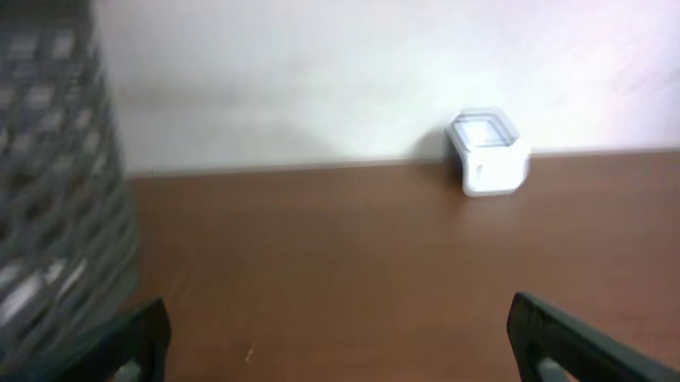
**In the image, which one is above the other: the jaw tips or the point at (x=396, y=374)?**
In the image, the jaw tips are above the point at (x=396, y=374).

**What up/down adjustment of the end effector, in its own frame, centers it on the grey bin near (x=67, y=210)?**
You'd move 5 cm down.

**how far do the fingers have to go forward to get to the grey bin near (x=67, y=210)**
About 15 cm.

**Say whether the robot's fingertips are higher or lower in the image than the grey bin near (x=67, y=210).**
In the image, the robot's fingertips appear lower than the grey bin near (x=67, y=210).

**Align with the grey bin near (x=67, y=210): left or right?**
Should be left.

